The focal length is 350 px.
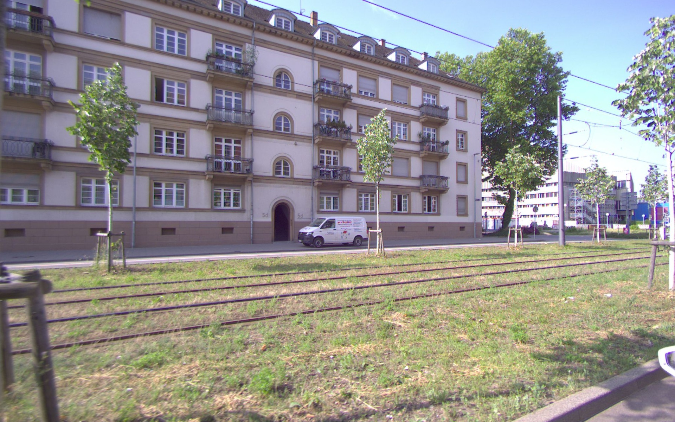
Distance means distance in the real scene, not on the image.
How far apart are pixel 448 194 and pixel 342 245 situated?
630 inches

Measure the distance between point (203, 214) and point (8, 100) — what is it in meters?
11.2

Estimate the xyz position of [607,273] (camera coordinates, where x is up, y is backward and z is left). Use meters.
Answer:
(-1.49, -8.96, -6.92)

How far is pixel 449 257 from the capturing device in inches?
578

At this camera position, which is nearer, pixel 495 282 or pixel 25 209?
pixel 495 282

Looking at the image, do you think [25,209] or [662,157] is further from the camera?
[25,209]

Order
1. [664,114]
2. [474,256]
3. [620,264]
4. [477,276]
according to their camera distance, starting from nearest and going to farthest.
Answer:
1. [664,114]
2. [477,276]
3. [620,264]
4. [474,256]

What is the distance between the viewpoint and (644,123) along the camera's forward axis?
7591 millimetres

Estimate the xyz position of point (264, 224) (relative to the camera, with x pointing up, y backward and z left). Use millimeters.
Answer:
(-733, -24832, 5405)

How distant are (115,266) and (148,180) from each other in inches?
482

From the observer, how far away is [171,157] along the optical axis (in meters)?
21.9

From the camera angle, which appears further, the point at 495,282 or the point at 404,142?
the point at 404,142

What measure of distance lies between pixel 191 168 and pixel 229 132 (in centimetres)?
356

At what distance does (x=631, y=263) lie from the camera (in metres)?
12.3

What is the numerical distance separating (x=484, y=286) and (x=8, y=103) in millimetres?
24134

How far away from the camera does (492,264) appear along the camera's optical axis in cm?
1234

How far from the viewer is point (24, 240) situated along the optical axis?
18342 millimetres

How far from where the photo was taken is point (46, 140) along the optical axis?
18.8 metres

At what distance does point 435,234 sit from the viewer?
109ft

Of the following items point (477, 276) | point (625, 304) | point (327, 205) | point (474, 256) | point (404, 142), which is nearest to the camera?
point (625, 304)

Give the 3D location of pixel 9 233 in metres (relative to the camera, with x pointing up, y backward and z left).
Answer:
(-1.00, -18.29, 17.47)

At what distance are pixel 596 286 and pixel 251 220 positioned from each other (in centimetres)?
2044

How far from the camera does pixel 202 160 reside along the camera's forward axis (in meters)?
22.8
